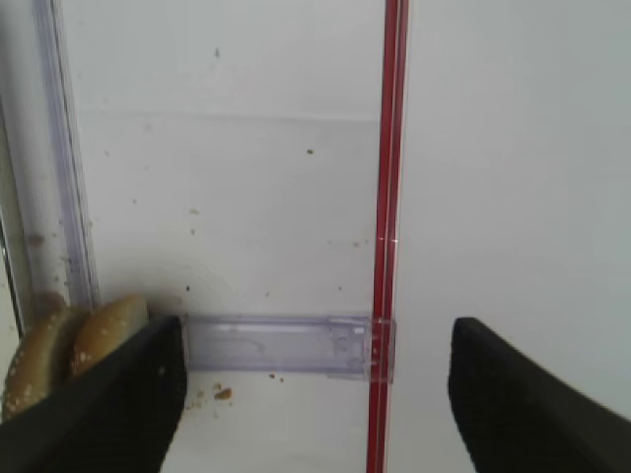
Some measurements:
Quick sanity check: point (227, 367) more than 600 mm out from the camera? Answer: No
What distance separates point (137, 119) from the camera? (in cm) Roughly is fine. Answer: 24
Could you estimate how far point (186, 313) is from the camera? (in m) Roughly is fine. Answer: 0.27
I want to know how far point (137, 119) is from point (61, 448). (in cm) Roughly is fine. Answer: 20
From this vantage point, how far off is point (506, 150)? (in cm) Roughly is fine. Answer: 24
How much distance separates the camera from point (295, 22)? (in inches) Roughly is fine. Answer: 9
